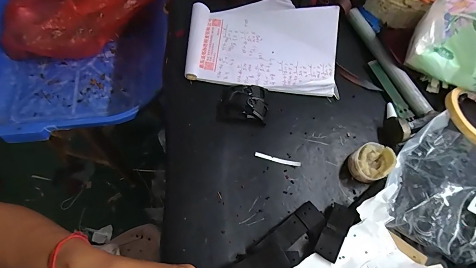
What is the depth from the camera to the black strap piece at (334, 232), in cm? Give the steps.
Opposite edges: (346, 206), (323, 258)
Real span across the view ~ 6.4 cm
Span in pixels = sqrt((346 - 323)**2 + (258 - 206)**2) = 57 px
Focal length ~ 280 px
Depth = focal length * real span / span in pixels = 280 * 6.4 / 57 = 31.4 cm
